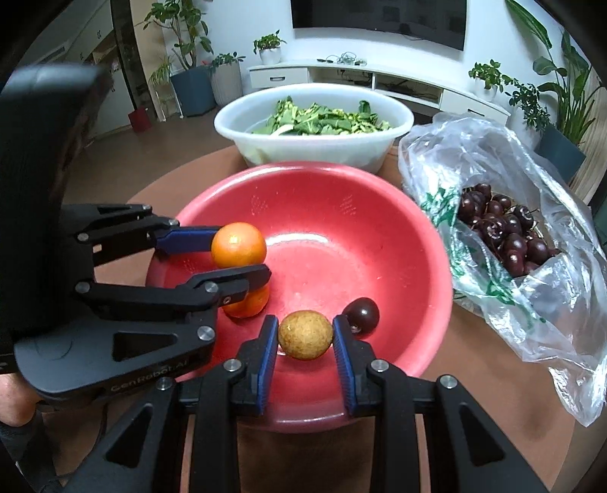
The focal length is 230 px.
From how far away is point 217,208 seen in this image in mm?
176

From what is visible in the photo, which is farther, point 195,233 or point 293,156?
point 293,156

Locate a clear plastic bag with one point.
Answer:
[531,303]

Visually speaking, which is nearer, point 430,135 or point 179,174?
point 430,135

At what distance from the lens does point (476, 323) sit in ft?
0.510

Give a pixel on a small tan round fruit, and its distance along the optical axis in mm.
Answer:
(305,333), 106 mm

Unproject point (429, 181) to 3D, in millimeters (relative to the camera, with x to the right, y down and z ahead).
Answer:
(99, -66, 158)

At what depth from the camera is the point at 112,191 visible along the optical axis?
124.9 cm

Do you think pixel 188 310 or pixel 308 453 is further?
pixel 308 453

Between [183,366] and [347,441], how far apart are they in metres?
0.116

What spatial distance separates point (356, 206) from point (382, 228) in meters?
0.030

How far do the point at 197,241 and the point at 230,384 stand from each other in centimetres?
10.5

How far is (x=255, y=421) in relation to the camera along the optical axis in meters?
0.083

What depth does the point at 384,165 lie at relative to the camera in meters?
0.273

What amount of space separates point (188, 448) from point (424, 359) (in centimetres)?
16.6

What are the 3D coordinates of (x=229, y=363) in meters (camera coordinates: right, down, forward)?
(-0.027, 0.036, 0.075)

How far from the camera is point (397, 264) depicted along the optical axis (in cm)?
16.0

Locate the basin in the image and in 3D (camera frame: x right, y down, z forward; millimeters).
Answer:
(323, 197), at (16, -58, 197)

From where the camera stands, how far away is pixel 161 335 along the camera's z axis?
70 mm

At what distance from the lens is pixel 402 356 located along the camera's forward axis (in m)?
0.100

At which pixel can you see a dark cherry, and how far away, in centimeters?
[362,313], 14.3 centimeters
